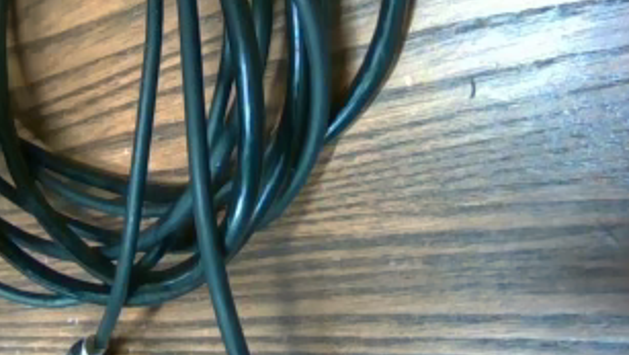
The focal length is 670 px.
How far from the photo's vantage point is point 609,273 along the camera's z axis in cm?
12.4

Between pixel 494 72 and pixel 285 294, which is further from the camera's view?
pixel 285 294

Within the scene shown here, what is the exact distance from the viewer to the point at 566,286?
12.8cm

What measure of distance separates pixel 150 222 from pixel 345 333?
0.055m

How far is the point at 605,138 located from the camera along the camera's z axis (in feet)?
0.396

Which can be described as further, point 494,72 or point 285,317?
point 285,317

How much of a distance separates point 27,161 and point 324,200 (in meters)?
0.087

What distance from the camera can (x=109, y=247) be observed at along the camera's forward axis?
0.173m

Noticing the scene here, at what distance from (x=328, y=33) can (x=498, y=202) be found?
4.4 cm

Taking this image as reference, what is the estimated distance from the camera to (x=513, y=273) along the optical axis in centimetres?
13.1

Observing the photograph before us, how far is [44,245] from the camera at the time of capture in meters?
0.181

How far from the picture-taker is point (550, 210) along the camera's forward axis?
12.6 centimetres

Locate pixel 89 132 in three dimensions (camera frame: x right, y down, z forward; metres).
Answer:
(-0.060, -0.012, 0.171)

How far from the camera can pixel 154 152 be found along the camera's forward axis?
16.3 centimetres

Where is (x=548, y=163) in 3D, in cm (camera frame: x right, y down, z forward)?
(4.0, -0.3, 12.5)

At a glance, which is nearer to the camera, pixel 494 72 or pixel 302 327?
pixel 494 72

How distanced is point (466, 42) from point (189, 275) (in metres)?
0.078

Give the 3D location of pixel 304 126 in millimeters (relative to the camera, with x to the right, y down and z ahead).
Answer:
(-2, -10, 133)

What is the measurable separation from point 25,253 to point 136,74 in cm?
6.4

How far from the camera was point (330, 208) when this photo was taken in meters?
0.145

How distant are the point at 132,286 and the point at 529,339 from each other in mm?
86
